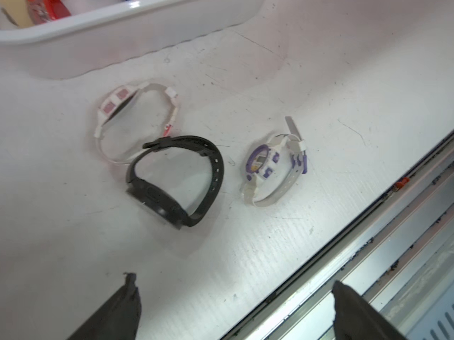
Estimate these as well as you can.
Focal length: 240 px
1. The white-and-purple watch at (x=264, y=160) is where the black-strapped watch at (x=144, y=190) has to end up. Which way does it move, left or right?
right
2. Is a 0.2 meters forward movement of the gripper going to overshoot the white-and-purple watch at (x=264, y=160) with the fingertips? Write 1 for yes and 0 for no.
1
